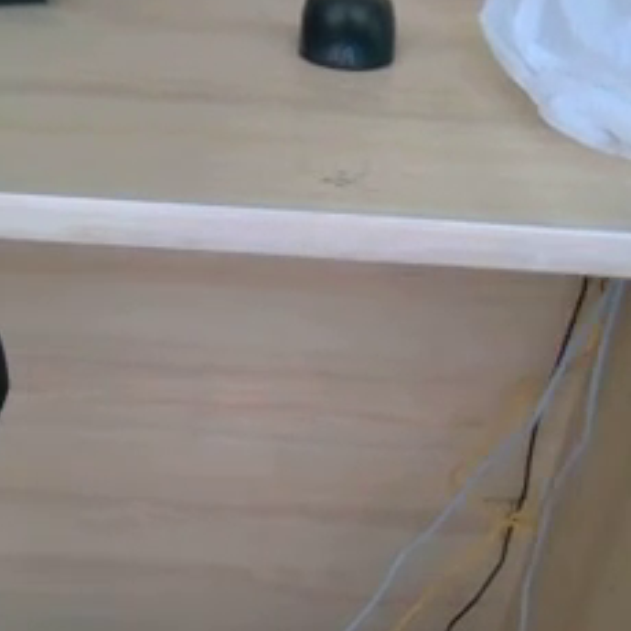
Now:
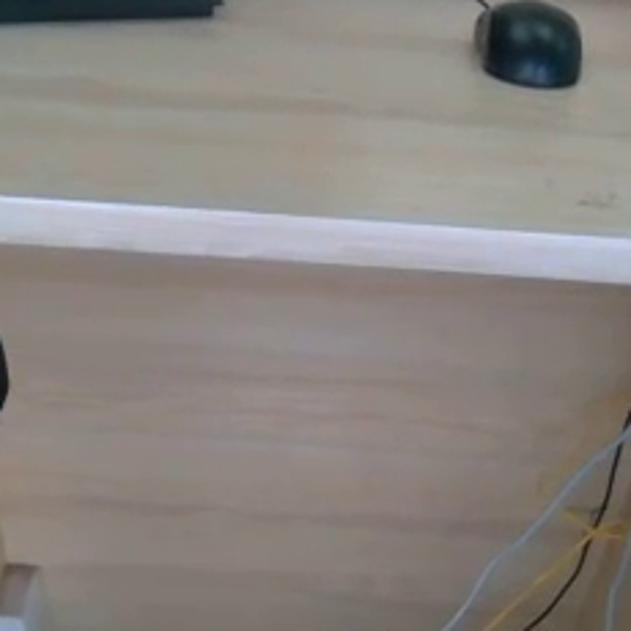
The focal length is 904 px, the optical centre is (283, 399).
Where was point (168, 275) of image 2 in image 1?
[70, 265]
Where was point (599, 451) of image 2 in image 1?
[512, 440]
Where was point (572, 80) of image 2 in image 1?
[384, 62]
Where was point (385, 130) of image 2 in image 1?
[168, 112]
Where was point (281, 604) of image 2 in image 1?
[208, 595]
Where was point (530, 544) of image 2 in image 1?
[451, 534]
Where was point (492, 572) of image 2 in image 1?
[415, 561]
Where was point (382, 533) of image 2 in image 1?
[303, 523]
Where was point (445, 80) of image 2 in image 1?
[268, 64]
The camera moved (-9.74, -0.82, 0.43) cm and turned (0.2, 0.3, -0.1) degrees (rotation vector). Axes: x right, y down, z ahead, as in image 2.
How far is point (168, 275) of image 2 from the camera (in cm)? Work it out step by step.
Same point in image 1: (70, 265)
Lens distortion: small
Corrected for the turn = (70, 265) rotated by (-0.2, -0.3, 0.1) degrees = (65, 268)
Disparity in x = 65 - 168 = -103 px
Pixels from centre = 65 - 283 = -218 px
Depth = (focal length × move right - pixels from centre × move ahead) / disparity = (904 × (-9.74) - (-218) × 0.43) / (-103) = (-8804.96 - (-93.74)) / (-103) = -8711.22 / (-103) = 84.6 cm
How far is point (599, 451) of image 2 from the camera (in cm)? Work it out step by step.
Same point in image 1: (512, 440)
Lens distortion: small
Corrected for the turn = (512, 440) rotated by (-0.2, -0.3, 0.1) degrees = (507, 444)
Disparity in x = 507 - 599 = -92 px
Pixels from centre = 507 - 283 = 224 px
Depth = (focal length × move right - pixels from centre × move ahead) / disparity = (904 × (-9.74) - 224 × 0.43) / (-92) = (-8804.96 - 96.32) / (-92) = -8901.28 / (-92) = 96.8 cm
